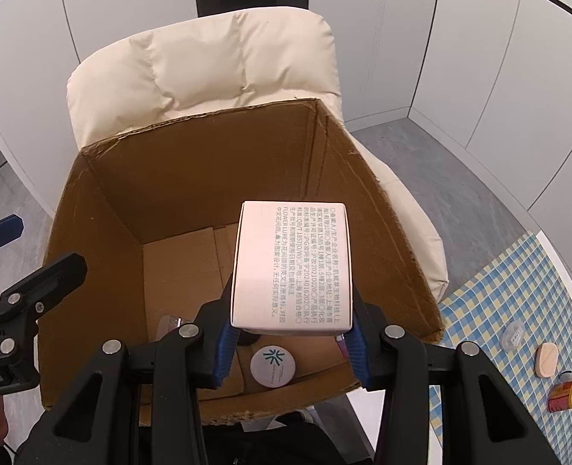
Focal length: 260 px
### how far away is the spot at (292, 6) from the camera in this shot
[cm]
62.2 cm

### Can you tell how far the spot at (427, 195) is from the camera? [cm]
103.3 cm

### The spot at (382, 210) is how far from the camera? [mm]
212 mm

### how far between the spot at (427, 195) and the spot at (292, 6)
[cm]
93.0 cm

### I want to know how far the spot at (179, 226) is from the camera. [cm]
39.6 cm

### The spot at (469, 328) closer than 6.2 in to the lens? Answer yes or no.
no

